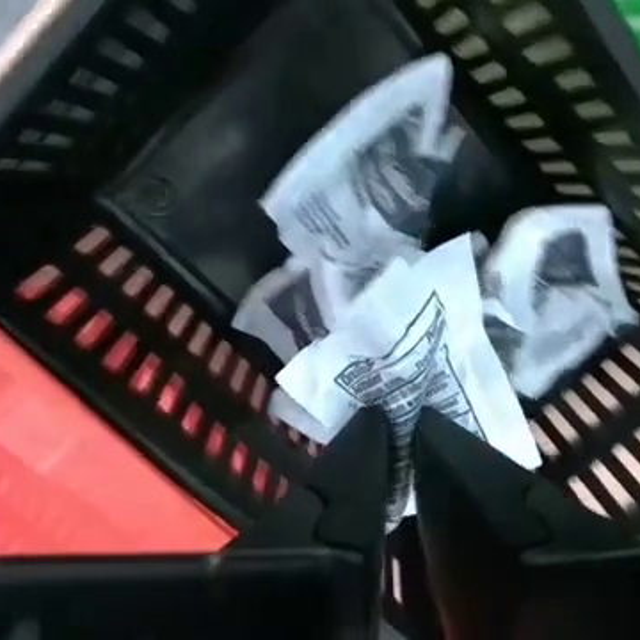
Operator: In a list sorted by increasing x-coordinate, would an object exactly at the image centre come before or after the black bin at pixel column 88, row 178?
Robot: After
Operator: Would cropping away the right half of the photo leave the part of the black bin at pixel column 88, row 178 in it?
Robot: Yes
